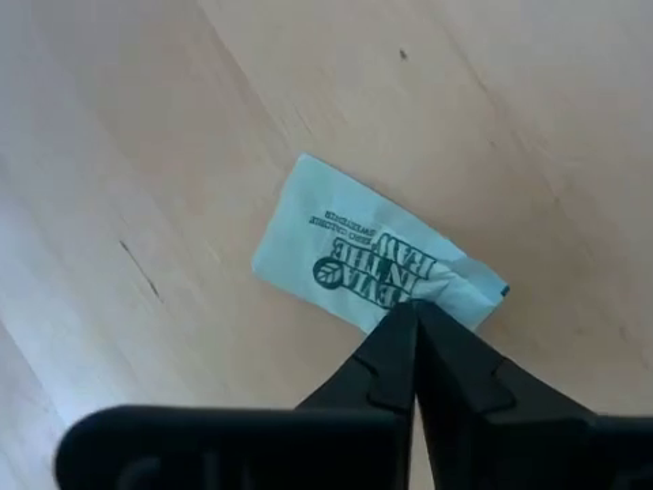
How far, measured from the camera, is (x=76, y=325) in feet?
0.47

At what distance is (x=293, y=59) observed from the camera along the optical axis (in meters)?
0.10

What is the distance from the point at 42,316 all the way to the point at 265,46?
0.12 metres

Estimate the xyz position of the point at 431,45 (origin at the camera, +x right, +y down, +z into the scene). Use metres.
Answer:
(0.022, -0.041, 0.089)

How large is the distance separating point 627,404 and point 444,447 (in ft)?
0.14

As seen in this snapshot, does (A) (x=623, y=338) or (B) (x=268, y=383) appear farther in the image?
(B) (x=268, y=383)

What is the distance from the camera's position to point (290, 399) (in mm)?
119

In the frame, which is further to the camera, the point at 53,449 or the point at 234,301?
the point at 53,449

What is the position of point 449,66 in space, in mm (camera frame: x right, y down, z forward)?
(25, -36, 88)

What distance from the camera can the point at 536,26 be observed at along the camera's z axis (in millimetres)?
81

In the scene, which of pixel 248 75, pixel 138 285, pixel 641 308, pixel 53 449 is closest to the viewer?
pixel 641 308

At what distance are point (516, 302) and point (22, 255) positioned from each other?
0.15m

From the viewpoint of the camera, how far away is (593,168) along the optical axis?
0.266 feet

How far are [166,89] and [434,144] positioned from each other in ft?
0.23

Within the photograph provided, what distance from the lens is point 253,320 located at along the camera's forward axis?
0.389 feet

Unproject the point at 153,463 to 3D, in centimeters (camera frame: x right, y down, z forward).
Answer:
(-1.4, 1.8, 3.7)

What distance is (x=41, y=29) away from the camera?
0.417ft

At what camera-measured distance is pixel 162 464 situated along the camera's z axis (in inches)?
1.45

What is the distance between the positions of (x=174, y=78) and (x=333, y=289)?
66 millimetres

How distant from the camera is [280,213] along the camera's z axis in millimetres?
110

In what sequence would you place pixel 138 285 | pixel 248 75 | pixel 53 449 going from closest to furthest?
pixel 248 75, pixel 138 285, pixel 53 449

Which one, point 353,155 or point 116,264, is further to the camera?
point 116,264

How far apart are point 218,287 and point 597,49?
0.335ft
